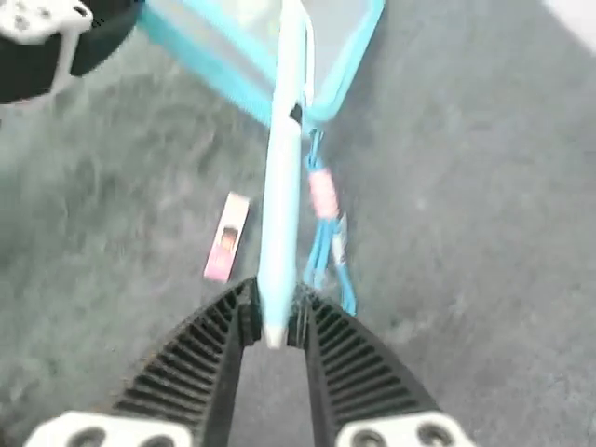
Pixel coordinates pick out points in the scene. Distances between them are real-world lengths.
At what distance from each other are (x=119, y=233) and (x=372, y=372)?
239 mm

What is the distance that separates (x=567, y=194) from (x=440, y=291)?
0.490ft

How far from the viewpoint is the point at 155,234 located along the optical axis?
289 mm

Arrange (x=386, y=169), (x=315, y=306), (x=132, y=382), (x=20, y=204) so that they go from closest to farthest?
(x=132, y=382), (x=315, y=306), (x=20, y=204), (x=386, y=169)

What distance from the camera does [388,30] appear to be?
0.365 m

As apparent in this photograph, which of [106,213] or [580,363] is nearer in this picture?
[106,213]

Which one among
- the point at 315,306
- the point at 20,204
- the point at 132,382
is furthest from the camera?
the point at 20,204

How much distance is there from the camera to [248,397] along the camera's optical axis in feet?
0.933

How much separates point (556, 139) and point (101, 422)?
1.347 ft

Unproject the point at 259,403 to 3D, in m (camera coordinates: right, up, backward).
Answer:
(-0.032, -0.122, -0.285)

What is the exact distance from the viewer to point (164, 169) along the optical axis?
0.977 feet

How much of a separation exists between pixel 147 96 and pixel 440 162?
23.4 cm

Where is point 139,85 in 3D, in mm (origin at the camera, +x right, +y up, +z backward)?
(-122, 101, -307)

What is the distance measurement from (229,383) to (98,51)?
0.167m

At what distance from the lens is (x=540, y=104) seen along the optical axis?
38.0cm

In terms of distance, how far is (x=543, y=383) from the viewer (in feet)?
1.074

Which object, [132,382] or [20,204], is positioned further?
[20,204]

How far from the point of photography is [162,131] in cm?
30.3

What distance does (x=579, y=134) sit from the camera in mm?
378

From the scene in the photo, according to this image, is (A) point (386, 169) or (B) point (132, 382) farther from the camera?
(A) point (386, 169)

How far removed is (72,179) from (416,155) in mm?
256

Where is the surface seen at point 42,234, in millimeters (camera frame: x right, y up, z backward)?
(-173, -7, -276)

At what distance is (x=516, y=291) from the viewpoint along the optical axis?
337mm
